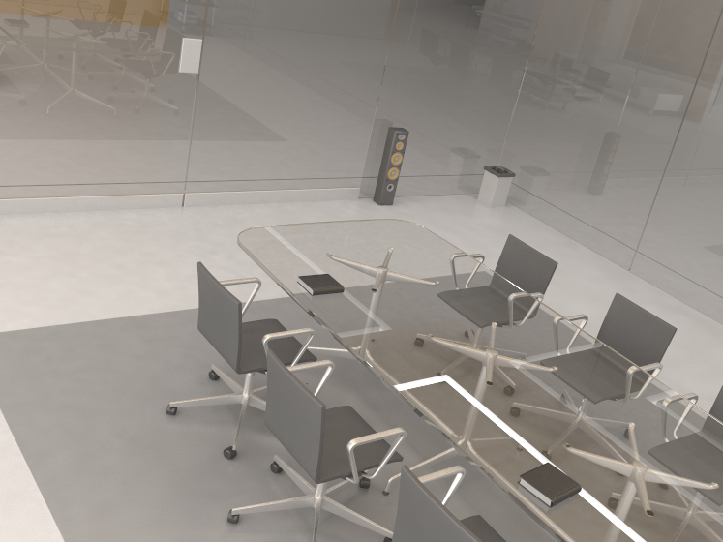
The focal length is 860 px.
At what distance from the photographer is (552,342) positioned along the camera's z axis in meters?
4.27

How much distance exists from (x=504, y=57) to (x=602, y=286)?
246cm

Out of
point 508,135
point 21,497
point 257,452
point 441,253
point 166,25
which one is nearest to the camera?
point 21,497

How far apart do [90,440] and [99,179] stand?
281 centimetres

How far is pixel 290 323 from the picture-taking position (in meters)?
5.43

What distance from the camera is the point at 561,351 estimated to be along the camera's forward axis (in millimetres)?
4199

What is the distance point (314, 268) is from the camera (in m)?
4.51

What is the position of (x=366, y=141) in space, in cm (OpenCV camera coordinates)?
(4, -114, 759)

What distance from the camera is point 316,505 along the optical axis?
3.73 metres

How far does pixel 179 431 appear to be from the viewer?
4225 mm

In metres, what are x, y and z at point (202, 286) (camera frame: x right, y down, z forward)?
(-0.76, 0.08, 4.13)

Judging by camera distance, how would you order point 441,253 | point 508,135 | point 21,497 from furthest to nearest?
point 508,135 → point 441,253 → point 21,497

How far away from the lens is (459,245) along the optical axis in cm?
729

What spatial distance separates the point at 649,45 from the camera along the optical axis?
23.5 feet

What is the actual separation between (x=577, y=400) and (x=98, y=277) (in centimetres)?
318

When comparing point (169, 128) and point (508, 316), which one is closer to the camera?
point (508, 316)

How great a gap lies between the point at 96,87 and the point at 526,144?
4.20m

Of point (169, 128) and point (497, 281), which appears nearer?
point (497, 281)

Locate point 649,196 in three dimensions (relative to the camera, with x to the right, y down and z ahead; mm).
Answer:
(2482, -637, 7302)

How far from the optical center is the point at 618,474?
131 inches

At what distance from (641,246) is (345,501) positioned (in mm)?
4448

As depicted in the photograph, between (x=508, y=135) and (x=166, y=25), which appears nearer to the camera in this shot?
(x=166, y=25)

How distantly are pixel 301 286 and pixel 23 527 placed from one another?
1.63 metres
